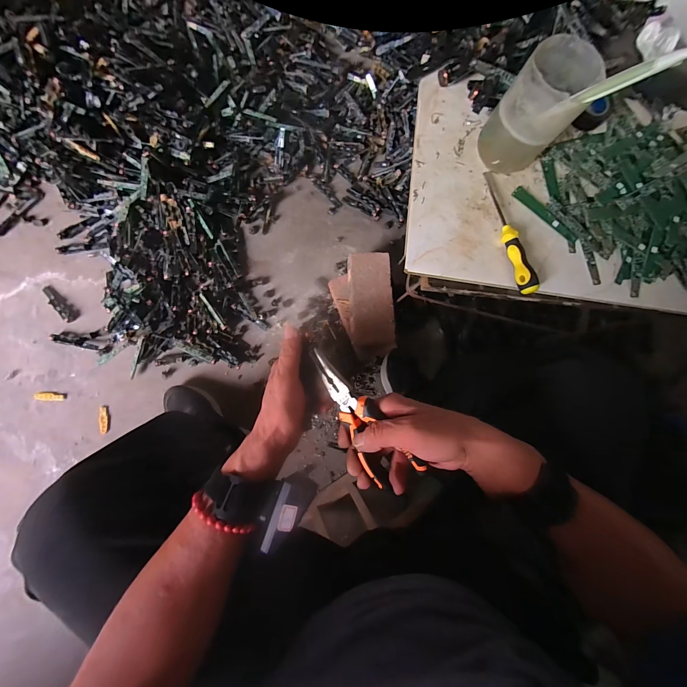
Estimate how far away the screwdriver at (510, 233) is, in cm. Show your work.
Opposite edges: (487, 172), (531, 294)
Actual size parallel to the image plane: about 15.6 cm
Apparent size = sqrt((531 - 487)^2 + (294 - 172)^2) = 130 px
Focal length: about 300 px
Depth = focal length * actual size / apparent size = 300 * 15.6 / 130 = 36.0 cm
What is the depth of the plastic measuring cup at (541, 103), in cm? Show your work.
Opposite edges: (585, 40), (495, 172)
Actual size parallel to the image plane: about 18.2 cm
Apparent size = sqrt((585 - 495)^2 + (172 - 40)^2) = 160 px
Depth = focal length * actual size / apparent size = 300 * 18.2 / 160 = 34.1 cm
